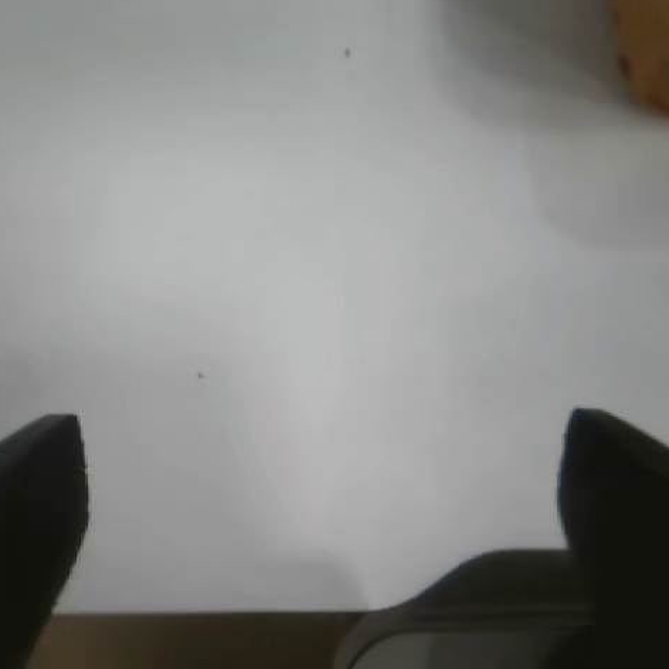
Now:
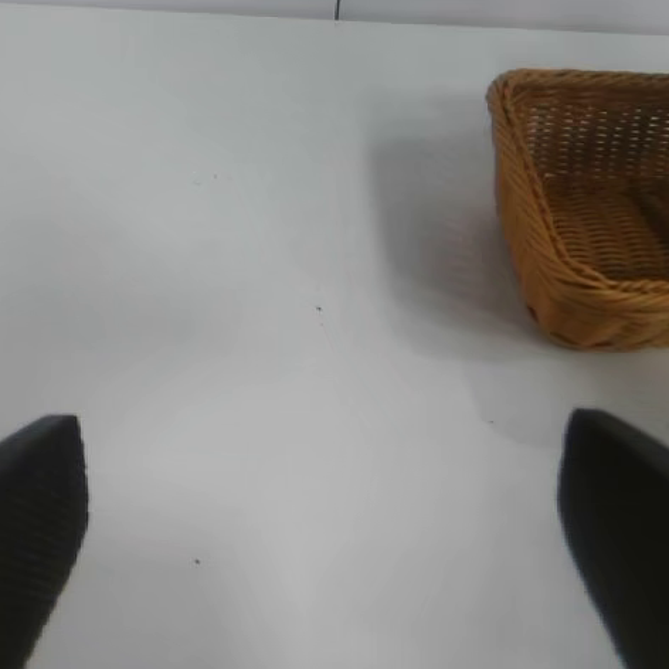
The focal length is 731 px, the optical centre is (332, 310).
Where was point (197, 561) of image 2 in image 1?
[200, 375]
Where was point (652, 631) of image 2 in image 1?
on the gripper
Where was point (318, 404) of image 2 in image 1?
[345, 186]
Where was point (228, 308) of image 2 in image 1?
[234, 51]
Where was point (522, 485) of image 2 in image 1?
[582, 292]
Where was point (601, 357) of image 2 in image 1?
out of view
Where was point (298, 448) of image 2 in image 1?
[321, 242]
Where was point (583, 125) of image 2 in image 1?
out of view
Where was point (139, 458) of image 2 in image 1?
[133, 250]
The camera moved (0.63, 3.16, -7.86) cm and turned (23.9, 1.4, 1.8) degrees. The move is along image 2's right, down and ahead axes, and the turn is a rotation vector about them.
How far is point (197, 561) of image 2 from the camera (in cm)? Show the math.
In image 1: (200, 375)
Lens distortion: small
Without the rotation = (200, 375) rotated by (-23.9, -1.4, -1.8) degrees = (169, 722)
Shift in y = 722 - 561 = 161 px
Pixels from centre = 722 - 310 = 412 px
Depth = (focal length * move down - pixels from centre * move ahead) / shift = (731 * 3.16 - 412 * (-7.86)) / 161 = (2309.96 - (-3238.32)) / 161 = 5548.28 / 161 = 34.5 cm
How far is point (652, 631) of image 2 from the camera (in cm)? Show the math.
In image 1: it moves with the camera, so can't triangulate
Estimated depth ~ 9.6 cm
